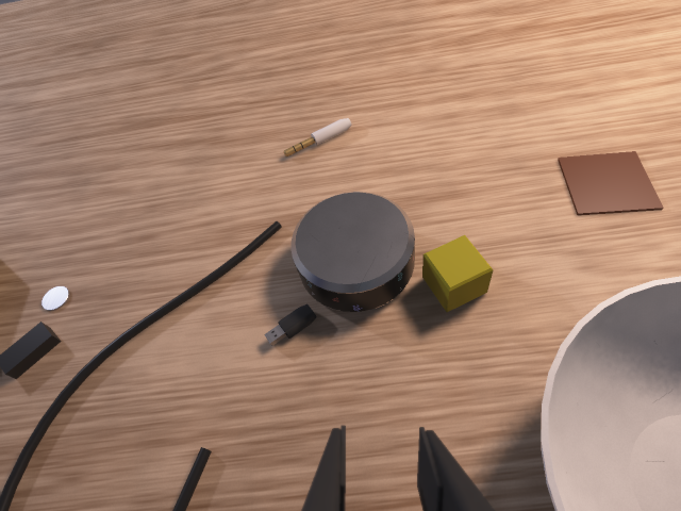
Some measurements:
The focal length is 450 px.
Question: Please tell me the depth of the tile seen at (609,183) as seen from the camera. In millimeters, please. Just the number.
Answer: 341

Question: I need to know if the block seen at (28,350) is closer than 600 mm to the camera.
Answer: yep

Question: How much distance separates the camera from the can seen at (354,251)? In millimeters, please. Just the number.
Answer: 298

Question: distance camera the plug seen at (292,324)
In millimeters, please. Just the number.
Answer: 302

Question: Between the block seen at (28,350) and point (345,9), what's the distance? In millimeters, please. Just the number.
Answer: 480

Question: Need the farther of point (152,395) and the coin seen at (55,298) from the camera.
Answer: coin seen at (55,298)

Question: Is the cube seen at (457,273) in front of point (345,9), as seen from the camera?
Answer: yep

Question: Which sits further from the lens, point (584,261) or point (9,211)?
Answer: point (9,211)

